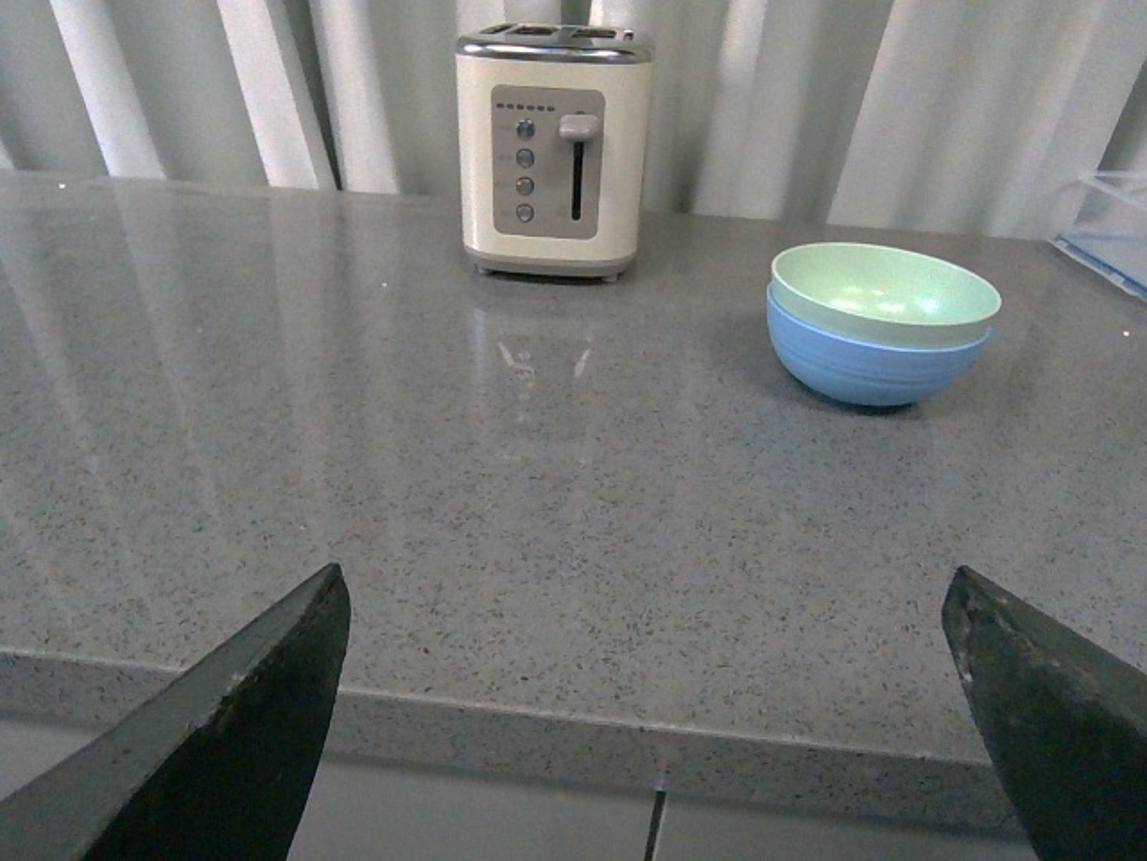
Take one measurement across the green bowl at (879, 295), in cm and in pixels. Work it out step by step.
Physical size ≈ 13.2 cm
Opposite edges: (772, 281), (996, 309)
Apparent size = √((996 - 772)² + (309 - 281)²) = 226 px
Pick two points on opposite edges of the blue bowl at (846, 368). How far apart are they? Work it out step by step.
Physical size ≈ 11.0 cm
Opposite edges: (771, 339), (957, 375)
Apparent size = √((957 - 771)² + (375 - 339)²) = 189 px
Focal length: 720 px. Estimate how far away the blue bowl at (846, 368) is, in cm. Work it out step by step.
Depth = focal length × physical size / apparent size = 720 × 11.0 / 189 = 41.9 cm
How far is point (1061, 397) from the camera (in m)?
0.471
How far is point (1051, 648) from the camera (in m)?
0.081
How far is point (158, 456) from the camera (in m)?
0.379
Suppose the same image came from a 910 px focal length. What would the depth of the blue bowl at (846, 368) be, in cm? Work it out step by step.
Depth = focal length × physical size / apparent size = 910 × 11.0 / 189 = 53.0 cm
